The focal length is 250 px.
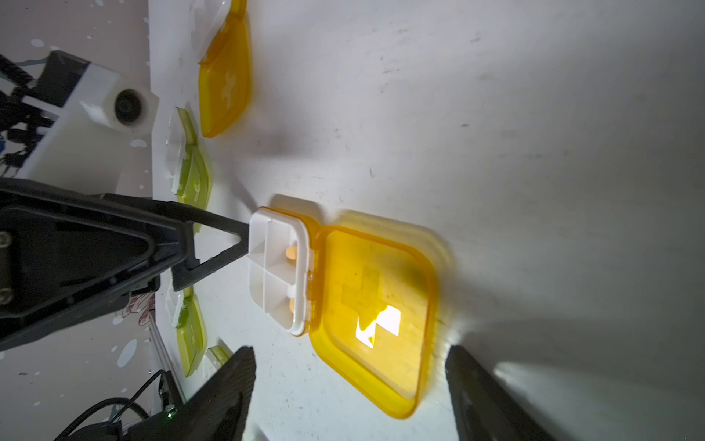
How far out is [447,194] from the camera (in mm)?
96

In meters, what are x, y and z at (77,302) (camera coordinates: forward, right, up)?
(0.102, -0.113, -0.033)

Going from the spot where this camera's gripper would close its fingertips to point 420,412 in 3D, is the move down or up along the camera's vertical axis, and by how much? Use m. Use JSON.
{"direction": "down", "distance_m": 0.030}

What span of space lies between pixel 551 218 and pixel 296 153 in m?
0.133

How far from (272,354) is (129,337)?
65.7cm

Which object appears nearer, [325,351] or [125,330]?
[325,351]

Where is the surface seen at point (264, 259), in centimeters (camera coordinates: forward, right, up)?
(17.1, -5.9, -2.7)

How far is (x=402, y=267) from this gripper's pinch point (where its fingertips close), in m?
0.041

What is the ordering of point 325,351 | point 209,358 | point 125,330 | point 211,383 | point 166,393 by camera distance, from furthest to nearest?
1. point 125,330
2. point 166,393
3. point 209,358
4. point 325,351
5. point 211,383

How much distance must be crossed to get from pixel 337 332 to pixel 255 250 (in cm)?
8.2

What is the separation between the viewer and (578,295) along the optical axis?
7.2 cm

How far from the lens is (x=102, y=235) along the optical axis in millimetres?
112

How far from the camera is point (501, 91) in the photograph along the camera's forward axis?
3.20 inches

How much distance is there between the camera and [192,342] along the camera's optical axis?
342 mm

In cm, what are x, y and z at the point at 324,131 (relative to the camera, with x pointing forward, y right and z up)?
(14.0, -1.5, 4.6)

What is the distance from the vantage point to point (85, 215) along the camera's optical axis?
107 millimetres

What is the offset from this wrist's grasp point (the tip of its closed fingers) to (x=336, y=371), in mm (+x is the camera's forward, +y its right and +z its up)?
(53, -9, -35)

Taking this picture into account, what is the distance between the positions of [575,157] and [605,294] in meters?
0.036

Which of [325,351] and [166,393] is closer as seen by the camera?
[325,351]

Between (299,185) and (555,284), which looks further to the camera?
(299,185)

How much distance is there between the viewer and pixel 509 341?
0.085m

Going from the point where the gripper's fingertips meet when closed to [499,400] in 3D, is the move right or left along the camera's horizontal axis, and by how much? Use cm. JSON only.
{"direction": "right", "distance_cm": 4.0}

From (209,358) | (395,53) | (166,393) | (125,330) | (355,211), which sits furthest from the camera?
(125,330)

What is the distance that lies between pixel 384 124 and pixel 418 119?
0.017 metres

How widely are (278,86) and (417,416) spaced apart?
196 mm

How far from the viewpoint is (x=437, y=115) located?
0.315 ft

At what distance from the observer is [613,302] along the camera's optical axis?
0.220ft
